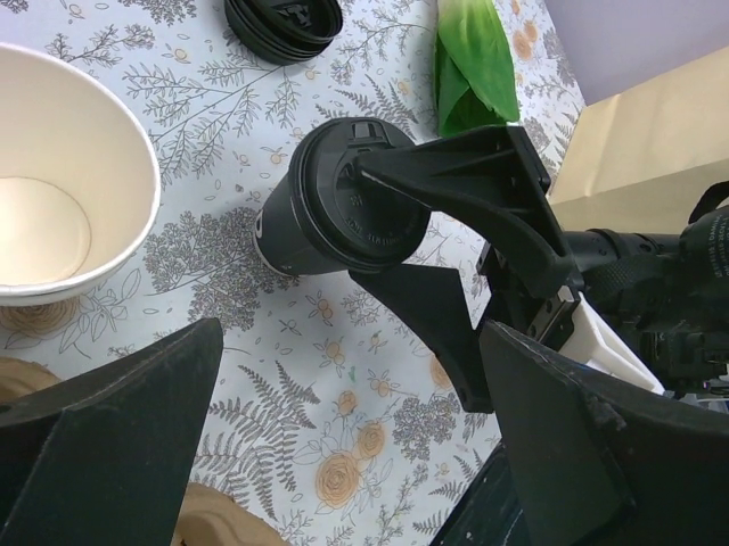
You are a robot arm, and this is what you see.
### Does the spot at pixel <387, 125> sit beyond the 10 centimeters mark from the camera?
a) No b) Yes
b

### What's nearer the camera in this picture, the spot at pixel <91, 92> or the spot at pixel <563, 89>?
a) the spot at pixel <563, 89> b) the spot at pixel <91, 92>
b

### Depth-wise, which is further back, the spot at pixel <605, 355> or the spot at pixel <459, 26>?
a) the spot at pixel <459, 26> b) the spot at pixel <605, 355>
a

### I need to know which is nearer the camera, the spot at pixel <510, 213> or the spot at pixel <158, 457>.
a) the spot at pixel <158, 457> b) the spot at pixel <510, 213>
a

